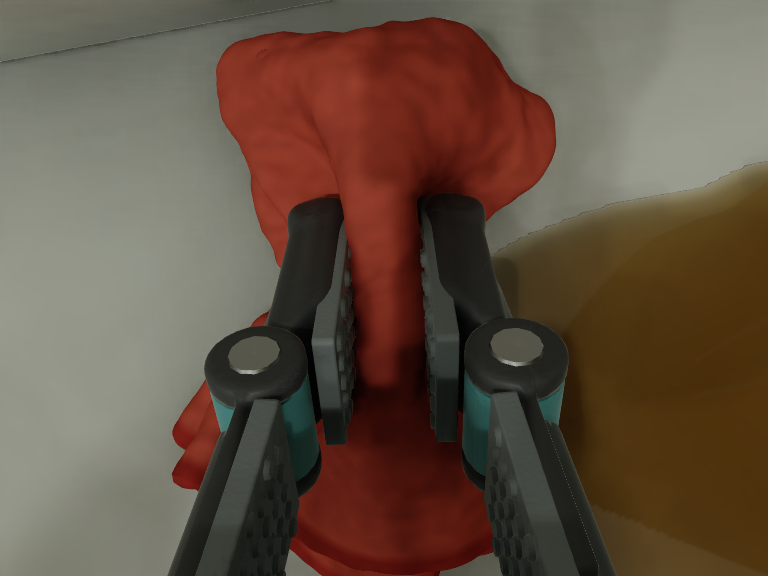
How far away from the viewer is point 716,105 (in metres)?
0.16

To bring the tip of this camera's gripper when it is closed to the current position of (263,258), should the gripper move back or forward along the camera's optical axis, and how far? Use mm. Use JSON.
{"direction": "forward", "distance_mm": 28}

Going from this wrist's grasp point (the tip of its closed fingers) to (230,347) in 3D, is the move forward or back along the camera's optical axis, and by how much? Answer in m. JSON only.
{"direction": "back", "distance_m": 0.032}

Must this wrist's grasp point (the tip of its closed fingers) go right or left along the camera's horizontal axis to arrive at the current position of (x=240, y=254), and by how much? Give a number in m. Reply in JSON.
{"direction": "left", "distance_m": 0.034}

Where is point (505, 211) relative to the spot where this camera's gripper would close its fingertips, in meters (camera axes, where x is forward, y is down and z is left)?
(0.026, -0.018, -0.027)

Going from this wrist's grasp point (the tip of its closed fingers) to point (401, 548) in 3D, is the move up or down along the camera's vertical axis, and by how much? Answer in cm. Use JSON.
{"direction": "down", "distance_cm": 4.9}

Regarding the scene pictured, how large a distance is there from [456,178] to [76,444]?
0.354ft

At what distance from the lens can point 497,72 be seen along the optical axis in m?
0.14

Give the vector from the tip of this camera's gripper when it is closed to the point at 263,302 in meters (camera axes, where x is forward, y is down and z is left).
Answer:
(0.028, 0.003, 0.029)

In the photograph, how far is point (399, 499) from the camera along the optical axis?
129 mm

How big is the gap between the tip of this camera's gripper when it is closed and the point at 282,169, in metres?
0.03

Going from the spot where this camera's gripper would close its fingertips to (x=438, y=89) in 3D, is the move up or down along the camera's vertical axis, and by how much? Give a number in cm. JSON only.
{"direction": "up", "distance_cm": 3.5}

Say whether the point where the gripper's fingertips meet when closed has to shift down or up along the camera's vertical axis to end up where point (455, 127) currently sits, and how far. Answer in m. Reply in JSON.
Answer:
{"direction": "up", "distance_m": 0.029}

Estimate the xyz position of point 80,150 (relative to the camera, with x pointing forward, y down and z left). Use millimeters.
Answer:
(165, -32, 71)

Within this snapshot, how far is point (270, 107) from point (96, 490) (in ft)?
0.32

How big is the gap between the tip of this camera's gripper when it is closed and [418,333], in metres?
0.01

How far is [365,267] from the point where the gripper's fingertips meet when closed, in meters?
0.01

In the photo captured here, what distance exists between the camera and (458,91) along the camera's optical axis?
12.6cm

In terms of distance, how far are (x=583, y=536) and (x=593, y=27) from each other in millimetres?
124

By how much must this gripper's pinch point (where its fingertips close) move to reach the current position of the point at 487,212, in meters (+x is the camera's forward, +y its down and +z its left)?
(0.014, -0.016, -0.021)
